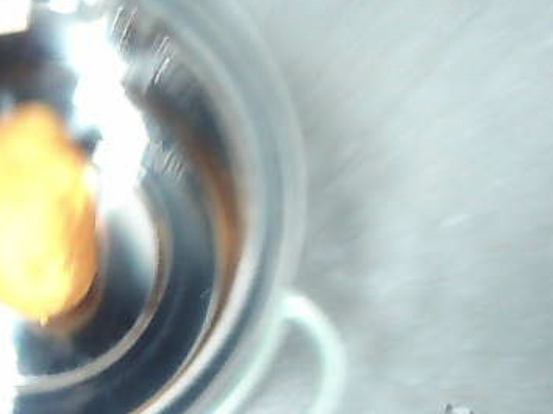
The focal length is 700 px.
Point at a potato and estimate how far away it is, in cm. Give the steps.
Location: (27, 213)
Endpoints: (25, 103), (25, 321)
Apparent size = 321 - 103 = 218 px
Actual size ≈ 9.8 cm
Depth = focal length × actual size / apparent size = 700 × 9.8 / 218 = 31.5 cm
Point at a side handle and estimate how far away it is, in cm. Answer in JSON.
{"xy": [300, 385], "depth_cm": 39.2}
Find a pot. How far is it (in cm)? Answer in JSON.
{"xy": [269, 149], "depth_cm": 28.1}
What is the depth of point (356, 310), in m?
0.401
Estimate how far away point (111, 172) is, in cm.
36.9
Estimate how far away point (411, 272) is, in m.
0.405
